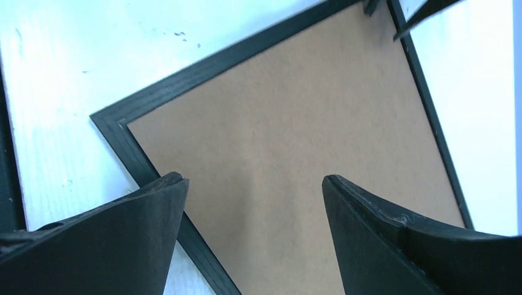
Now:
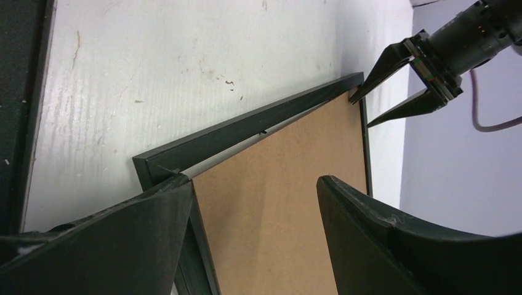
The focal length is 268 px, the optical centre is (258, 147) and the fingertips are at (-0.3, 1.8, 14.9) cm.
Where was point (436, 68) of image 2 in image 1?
out of view
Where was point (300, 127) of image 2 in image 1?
[271, 58]
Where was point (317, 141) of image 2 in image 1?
[307, 69]
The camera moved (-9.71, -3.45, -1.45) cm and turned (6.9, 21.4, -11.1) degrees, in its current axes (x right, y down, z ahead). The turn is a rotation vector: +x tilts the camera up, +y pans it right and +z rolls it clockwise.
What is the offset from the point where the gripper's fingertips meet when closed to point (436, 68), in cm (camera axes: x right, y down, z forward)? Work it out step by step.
Match in image 1: out of view, so can't triangulate
Depth by eye ≈ 27.9 cm
Right of the camera ≈ 18.7 cm
Down from the camera ≈ -8.3 cm
From the fingertips = (right, down, depth) - fingertips = (18.7, -8.3, 27.9) - (-0.3, 1.8, 14.9) = (19.0, -10.1, 13.0) cm
Between the fingers? no
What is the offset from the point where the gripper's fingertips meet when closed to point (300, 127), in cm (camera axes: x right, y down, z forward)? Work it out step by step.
Match in image 1: (271, 58)
Lens distortion: small
Corrected for the turn = (271, 58) rotated by (-6.9, -21.4, 11.1) degrees = (184, 84)
Parallax in x = 184 - 300 = -116 px
Pixels from centre = 184 - 258 = -74 px
Depth = (focal length * move right - pixels from centre * move ahead) / parallax = (268 * (-9.71) - (-74) * (-1.45)) / (-116) = (-2602.28 - 107.3) / (-116) = -2709.58 / (-116) = 23.4 cm
Right of the camera = (x - centre x) * depth / focal length = (300 - 258) * 23.4 / 268 = 3.7 cm
Down from the camera = (y - centre y) * depth / focal length = (127 - 147) * 23.4 / 268 = -1.7 cm
From the fingertips = (right, down, depth) - fingertips = (3.7, -1.7, 23.4) - (-0.3, 1.8, 14.9) = (4.0, -3.5, 8.5) cm
Between the fingers? no
